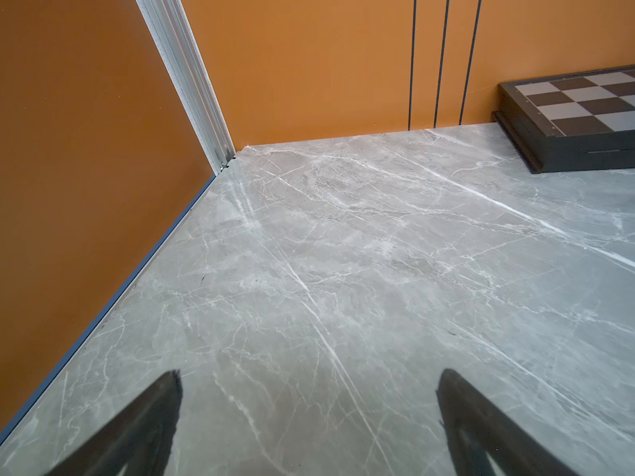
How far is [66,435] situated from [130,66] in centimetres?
37.5

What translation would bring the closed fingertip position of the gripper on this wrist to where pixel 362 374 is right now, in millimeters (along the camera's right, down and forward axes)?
(31, 33, 78)

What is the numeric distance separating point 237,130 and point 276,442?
457mm

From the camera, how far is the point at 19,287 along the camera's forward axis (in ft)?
0.764

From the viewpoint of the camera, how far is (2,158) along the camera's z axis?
0.726 feet

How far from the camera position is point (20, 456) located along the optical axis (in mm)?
172

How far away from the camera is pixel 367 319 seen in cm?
20.0

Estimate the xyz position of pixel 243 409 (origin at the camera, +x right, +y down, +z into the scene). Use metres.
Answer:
(-0.047, 0.102, 0.171)

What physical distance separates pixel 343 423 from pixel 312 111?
1.338 feet

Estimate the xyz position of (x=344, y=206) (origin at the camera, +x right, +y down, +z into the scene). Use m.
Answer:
(0.029, -0.033, 0.300)

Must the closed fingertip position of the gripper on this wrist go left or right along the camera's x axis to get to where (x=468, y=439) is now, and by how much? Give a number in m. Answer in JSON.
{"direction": "right", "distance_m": 0.050}

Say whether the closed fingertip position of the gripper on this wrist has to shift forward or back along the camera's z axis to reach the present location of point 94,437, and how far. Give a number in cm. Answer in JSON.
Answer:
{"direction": "back", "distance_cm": 3.4}

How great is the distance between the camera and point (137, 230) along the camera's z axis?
351mm

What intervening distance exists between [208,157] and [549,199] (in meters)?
0.487

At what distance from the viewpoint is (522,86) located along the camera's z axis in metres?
0.348

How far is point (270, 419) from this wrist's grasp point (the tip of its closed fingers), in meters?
0.092

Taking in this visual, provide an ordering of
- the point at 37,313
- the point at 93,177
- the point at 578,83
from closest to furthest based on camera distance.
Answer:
the point at 37,313
the point at 93,177
the point at 578,83

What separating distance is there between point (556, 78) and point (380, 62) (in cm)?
22.2

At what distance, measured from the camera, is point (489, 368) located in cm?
16.4

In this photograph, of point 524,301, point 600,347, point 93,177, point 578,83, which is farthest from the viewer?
point 578,83

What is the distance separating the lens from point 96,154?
0.298m

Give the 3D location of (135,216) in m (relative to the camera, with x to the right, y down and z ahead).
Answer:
(-0.241, -0.026, 0.346)

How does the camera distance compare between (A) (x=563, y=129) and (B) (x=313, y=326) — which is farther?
(A) (x=563, y=129)

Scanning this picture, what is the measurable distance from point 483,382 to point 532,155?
0.801 ft

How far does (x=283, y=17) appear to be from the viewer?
36.2cm

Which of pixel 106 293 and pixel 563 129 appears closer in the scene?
pixel 563 129

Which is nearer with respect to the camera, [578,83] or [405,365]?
[405,365]
